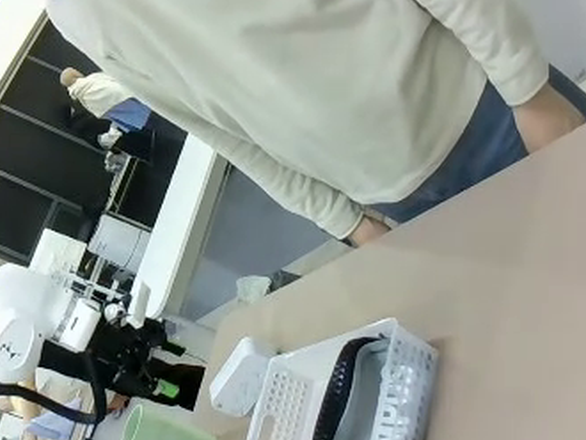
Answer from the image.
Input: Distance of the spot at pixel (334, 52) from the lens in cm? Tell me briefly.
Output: It's about 72.2 centimeters away.
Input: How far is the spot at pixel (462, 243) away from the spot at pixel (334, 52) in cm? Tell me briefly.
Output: Close to 28.2 centimeters.
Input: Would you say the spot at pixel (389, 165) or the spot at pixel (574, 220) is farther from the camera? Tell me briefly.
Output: The spot at pixel (389, 165) is further.
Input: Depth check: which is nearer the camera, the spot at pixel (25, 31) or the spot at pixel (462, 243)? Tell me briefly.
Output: The spot at pixel (462, 243), it seems.
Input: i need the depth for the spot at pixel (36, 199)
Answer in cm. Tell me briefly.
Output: Maybe 473.3 centimeters.
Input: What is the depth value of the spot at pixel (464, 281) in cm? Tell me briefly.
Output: 77.7 centimeters from the camera.
